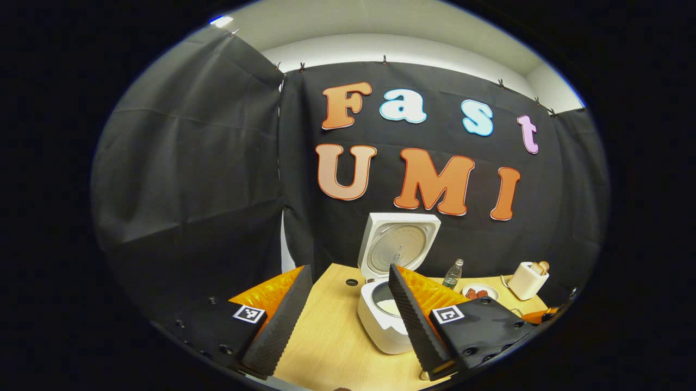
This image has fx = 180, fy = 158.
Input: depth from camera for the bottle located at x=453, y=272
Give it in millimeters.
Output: 515 mm
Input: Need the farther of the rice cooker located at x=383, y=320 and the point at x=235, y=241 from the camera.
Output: The point at x=235, y=241
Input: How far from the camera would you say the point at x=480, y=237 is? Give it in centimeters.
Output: 68.8 cm
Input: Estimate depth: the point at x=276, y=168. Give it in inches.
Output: 38.3 in
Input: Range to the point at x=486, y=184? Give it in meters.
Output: 0.657 m
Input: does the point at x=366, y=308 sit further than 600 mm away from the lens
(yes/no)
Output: No
